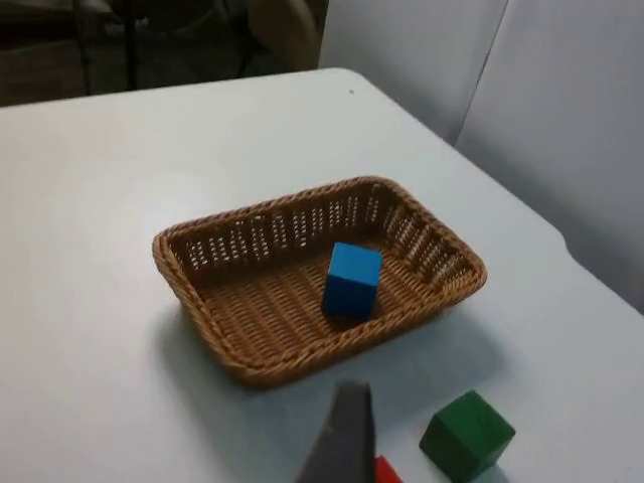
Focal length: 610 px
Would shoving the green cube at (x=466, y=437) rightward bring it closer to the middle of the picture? No
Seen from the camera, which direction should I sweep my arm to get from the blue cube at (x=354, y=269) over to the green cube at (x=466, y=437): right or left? Right
